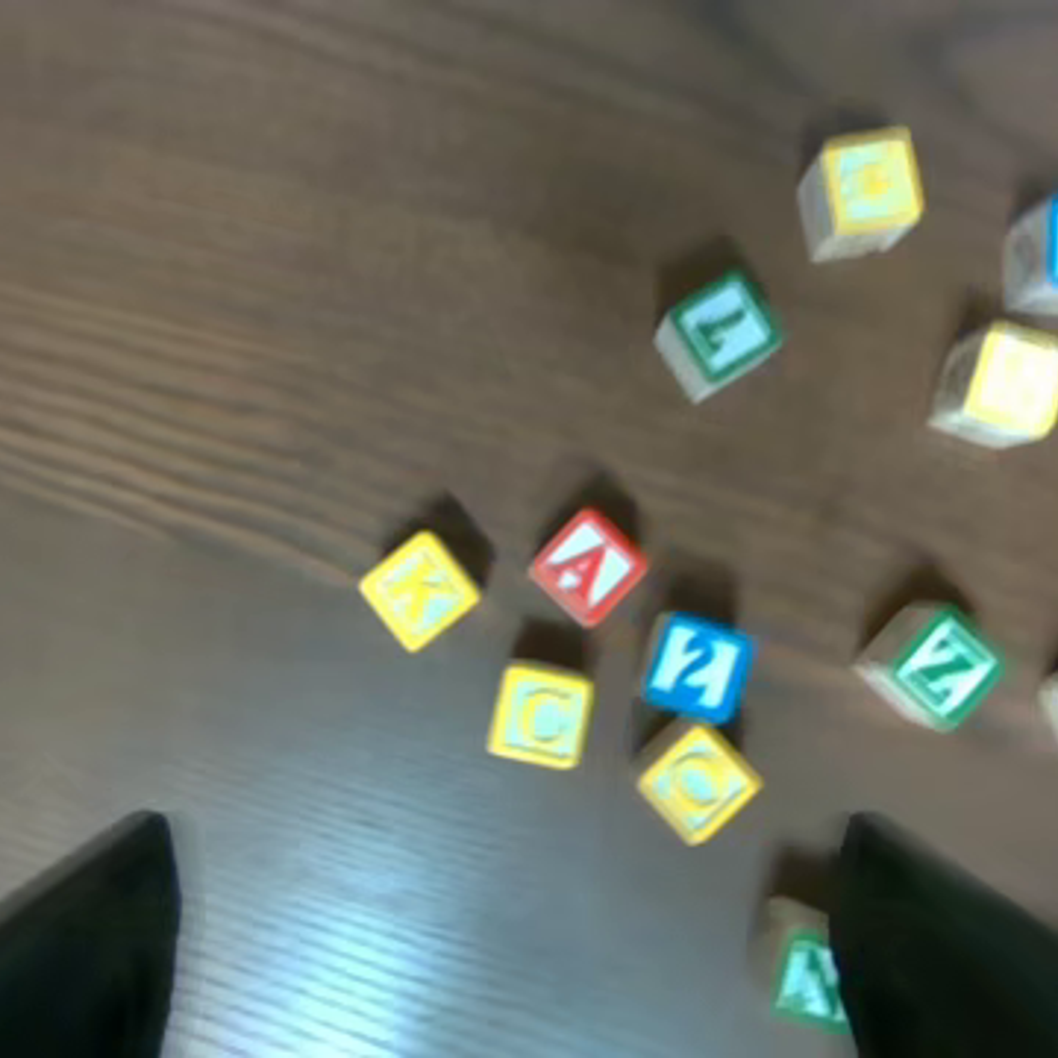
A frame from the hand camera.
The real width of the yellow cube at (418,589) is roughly 0.03 m.
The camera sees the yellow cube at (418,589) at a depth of 0.32 m.
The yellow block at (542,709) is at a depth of 0.32 m.
